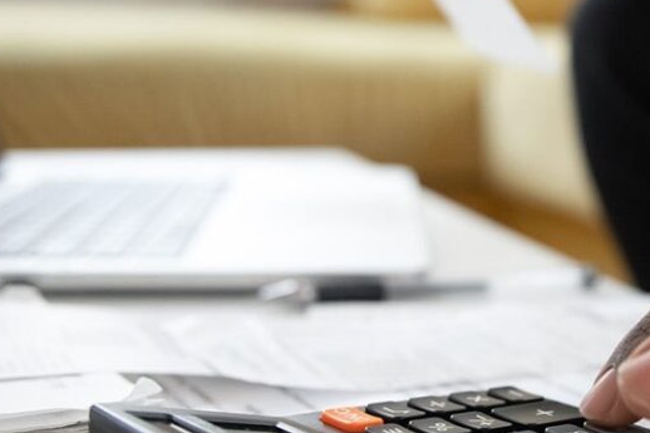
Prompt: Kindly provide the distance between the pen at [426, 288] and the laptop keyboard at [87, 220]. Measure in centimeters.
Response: 15.3 cm

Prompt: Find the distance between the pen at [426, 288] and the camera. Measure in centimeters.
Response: 72.9 cm

